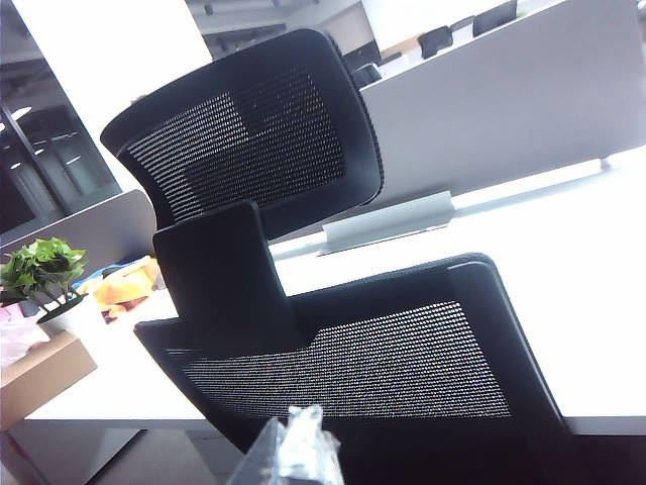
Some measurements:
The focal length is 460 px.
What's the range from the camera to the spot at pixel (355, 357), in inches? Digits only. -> 18.8
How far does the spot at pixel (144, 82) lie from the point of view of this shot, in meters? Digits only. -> 3.662
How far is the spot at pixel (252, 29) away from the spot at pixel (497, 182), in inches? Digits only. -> 252.1
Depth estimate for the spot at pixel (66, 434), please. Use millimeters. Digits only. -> 2408
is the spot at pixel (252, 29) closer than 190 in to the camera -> No.
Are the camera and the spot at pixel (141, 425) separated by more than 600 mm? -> Yes.
